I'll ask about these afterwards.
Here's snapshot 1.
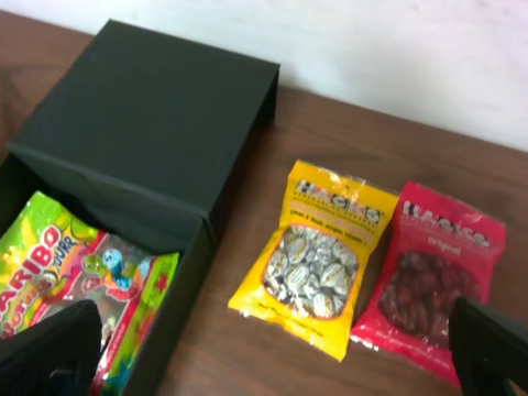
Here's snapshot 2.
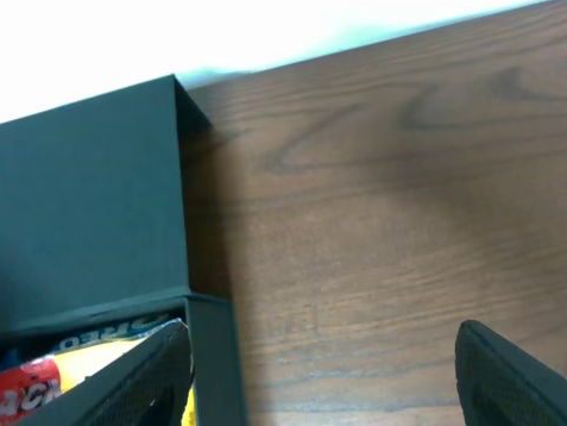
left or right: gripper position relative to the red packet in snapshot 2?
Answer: Right.
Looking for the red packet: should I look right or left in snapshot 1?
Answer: Right.
